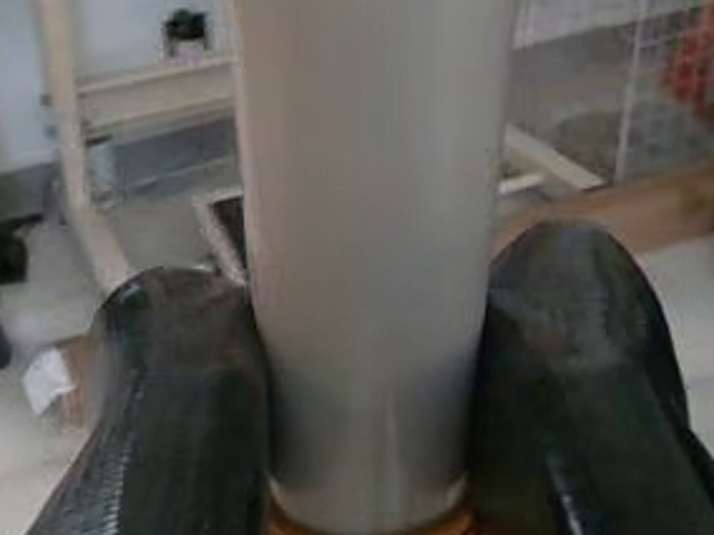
Q: how far is the pale broom handle at [358, 244] from the spot at pixel [64, 172] in real life
A rough figure will do. Say it as you would aloud.
A: Fifty-eight inches.
Q: how far is the spot at pixel [373, 292] from the spot at pixel [280, 516] in real life
A rough figure will do. Say it as you would aloud.
A: One inch.
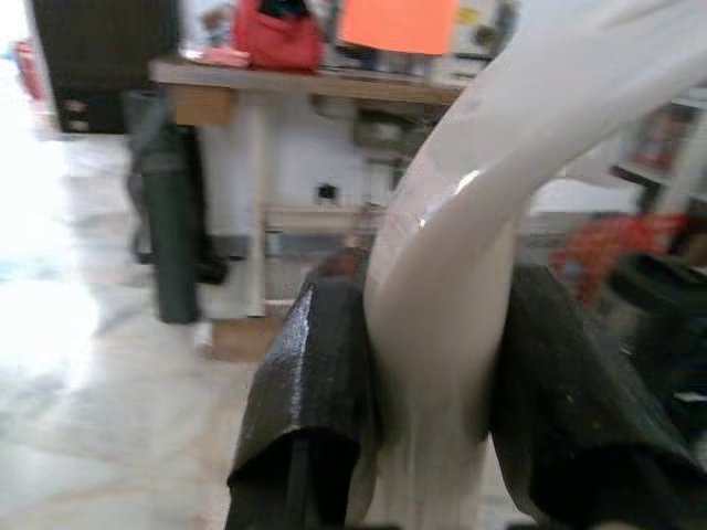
Q: how far is the spot at pixel [613, 53] from the spot at pixel [9, 351] in real life
A rough figure will do. Say it as you would aloud.
A: Fifty-six inches.
Q: how far is the spot at pixel [476, 392] from the spot at pixel [618, 292] in real life
A rough figure will do. Say it as you would aloud.
A: Forty-four inches.
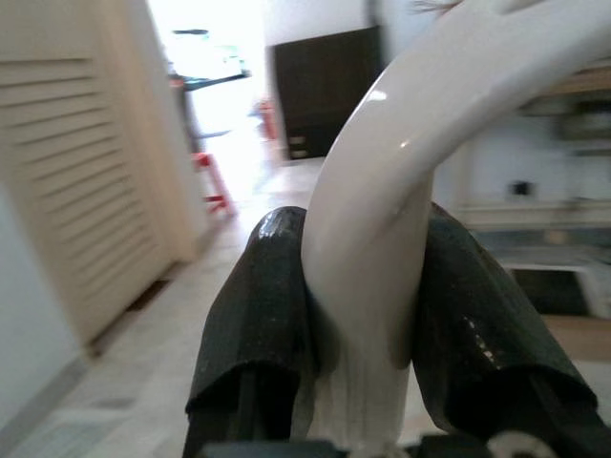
Q: how far is the spot at pixel [572, 423] from the spot at pixel [591, 23] in real life
A rough figure will do. Say it as you would aloud.
A: Three inches.
Q: how far is the spot at pixel [550, 22] from the spot at pixel [337, 260] in real life
A rough figure will do. Say it as you would aloud.
A: Three inches.
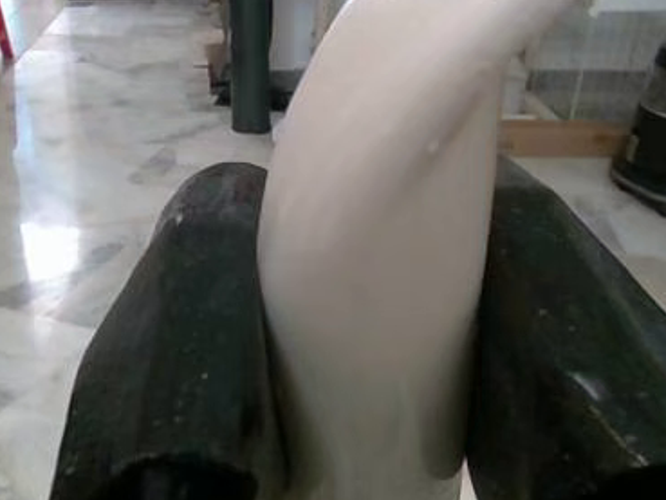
Q: how far is the spot at pixel [264, 257] from the spot at pixel [18, 462] in real life
A rough figure will do. Say it as you would aloud.
A: Forty-four inches.
